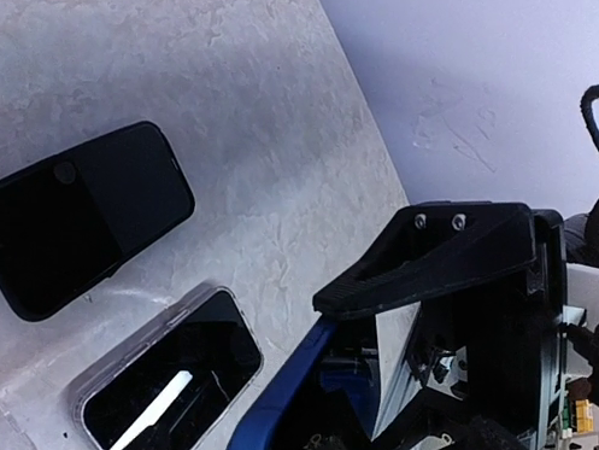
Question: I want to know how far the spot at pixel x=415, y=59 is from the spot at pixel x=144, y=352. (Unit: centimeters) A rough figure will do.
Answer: Around 63 cm.

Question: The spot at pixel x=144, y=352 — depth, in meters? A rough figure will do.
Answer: Around 0.24 m.

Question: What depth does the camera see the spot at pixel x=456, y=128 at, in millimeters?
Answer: Around 691 mm.

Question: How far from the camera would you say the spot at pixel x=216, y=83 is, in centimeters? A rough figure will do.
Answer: Around 37 cm.

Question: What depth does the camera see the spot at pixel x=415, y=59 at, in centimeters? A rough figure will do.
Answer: Around 67 cm.

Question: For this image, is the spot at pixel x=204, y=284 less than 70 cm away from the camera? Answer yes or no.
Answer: Yes.

